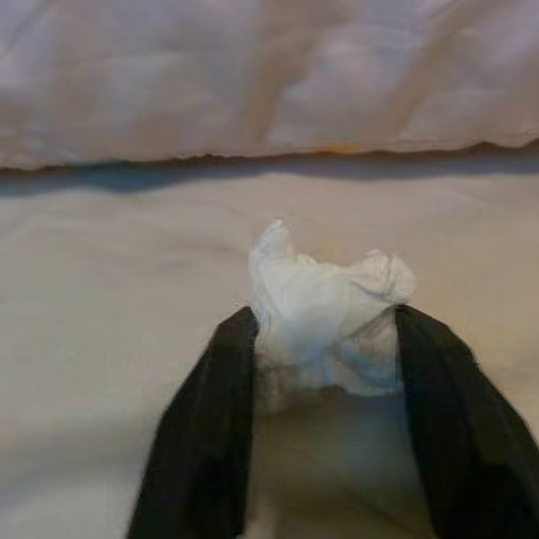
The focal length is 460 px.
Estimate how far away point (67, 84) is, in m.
0.123
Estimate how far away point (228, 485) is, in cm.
7.2
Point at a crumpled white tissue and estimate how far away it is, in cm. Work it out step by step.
Position in the image: (324, 295)
Edges: (255, 315), (394, 311)
Apparent size = √((394 − 255)² + (315 − 311)²) = 139 px
Physical size ≈ 2.9 cm
Distance = focal length × physical size ÷ apparent size = 460 × 2.9 ÷ 139 = 9.6 cm
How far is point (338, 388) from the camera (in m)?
0.098
